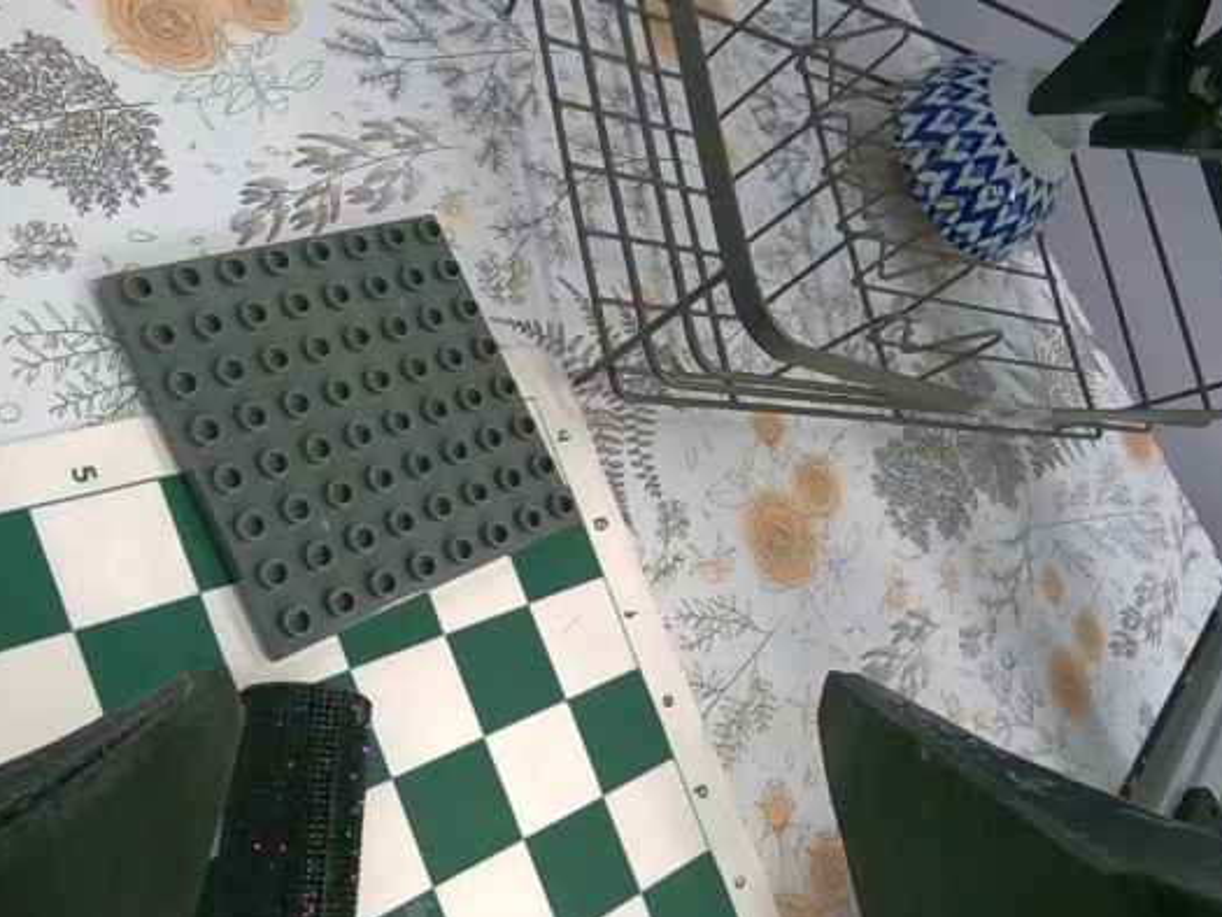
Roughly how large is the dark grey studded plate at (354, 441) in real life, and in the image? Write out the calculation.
Real size ≈ 12.3 cm
Edges: (264, 248), (424, 587)
Size in pixels = √((424 - 264)² + (587 - 248)²) = 375 px
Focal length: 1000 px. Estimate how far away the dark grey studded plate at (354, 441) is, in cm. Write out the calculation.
Distance = focal length × real size / size in pixels = 1000 × 12.3 / 375 = 32.8 cm
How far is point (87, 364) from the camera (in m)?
0.300
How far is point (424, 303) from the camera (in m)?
0.360
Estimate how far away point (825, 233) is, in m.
0.525
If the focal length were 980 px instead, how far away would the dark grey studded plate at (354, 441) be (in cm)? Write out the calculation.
Distance = focal length × real size / size in pixels = 980 × 12.3 / 375 = 32.1 cm
